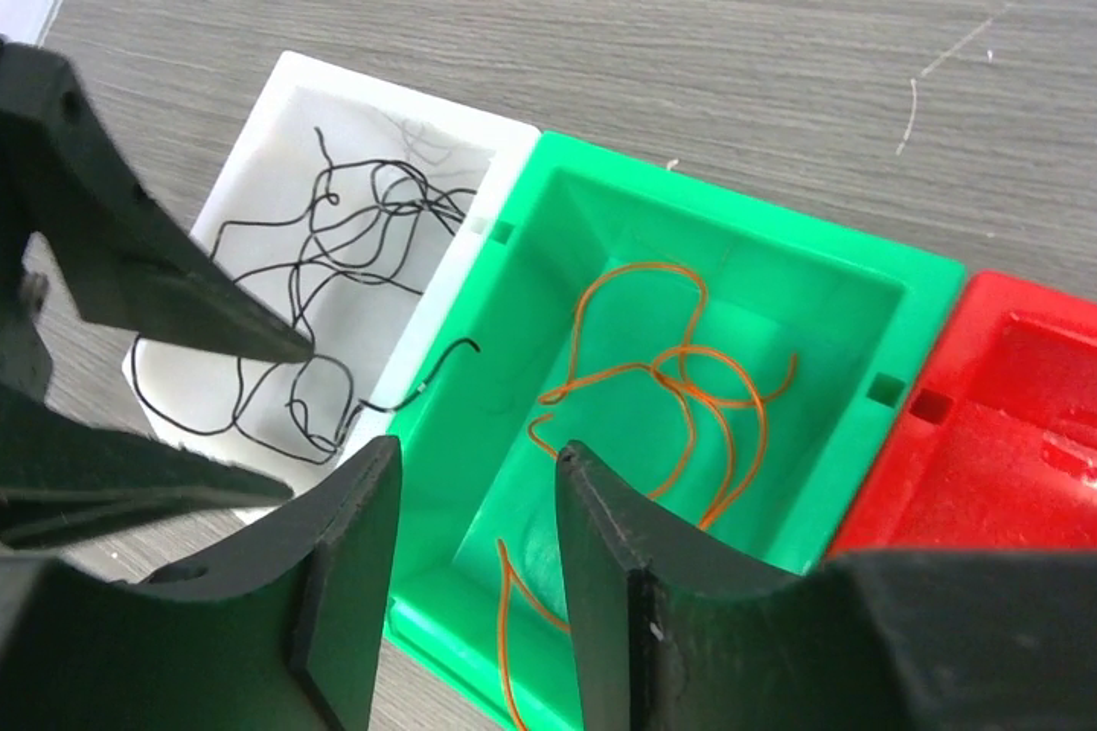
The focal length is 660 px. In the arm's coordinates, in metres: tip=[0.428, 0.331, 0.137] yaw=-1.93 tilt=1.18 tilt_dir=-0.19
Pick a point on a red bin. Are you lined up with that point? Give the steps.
Red bin: at (1053, 413)
Going straight down, the gripper lands at: (594, 496)
Offset right in the picture ≈ 0.140 m
Offset up in the picture ≈ 0.016 m
Picture right, in the arm's axes = (cos(yaw), sin(yaw)) = (cos(-1.93), sin(-1.93)) = (-0.352, -0.936)
Picture up, in the arm's axes = (-sin(yaw), cos(yaw)) = (0.936, -0.352)
Move = offset right * picture right + offset up * picture up = 0.140 * (-0.352, -0.936) + 0.016 * (0.936, -0.352) = (-0.034, -0.137) m
New position = tip + move = (0.428, 0.331) + (-0.034, -0.137) = (0.394, 0.194) m
Length of the move = sqrt((-0.034)^2 + (-0.137)^2) = 0.141 m
Lined up (within 0.02 m)? 0.141 >= 0.02, so no
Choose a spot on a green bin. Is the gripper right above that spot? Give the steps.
Green bin: at (825, 291)
Going straight down, the gripper lands at: (594, 496)
Offset right in the picture ≈ 0.082 m
Offset up in the picture ≈ 0.050 m
Picture right, in the arm's axes = (cos(yaw), sin(yaw)) = (cos(-1.93), sin(-1.93)) = (-0.352, -0.936)
Picture up, in the arm's axes = (-sin(yaw), cos(yaw)) = (0.936, -0.352)
Move = offset right * picture right + offset up * picture up = 0.082 * (-0.352, -0.936) + 0.050 * (0.936, -0.352) = (0.018, -0.094) m
New position = tip + move = (0.428, 0.331) + (0.018, -0.094) = (0.446, 0.237) m
Length of the move = sqrt(0.018^2 + (-0.094)^2) = 0.096 m
Lined up (within 0.02 m)? 0.096 >= 0.02, so no
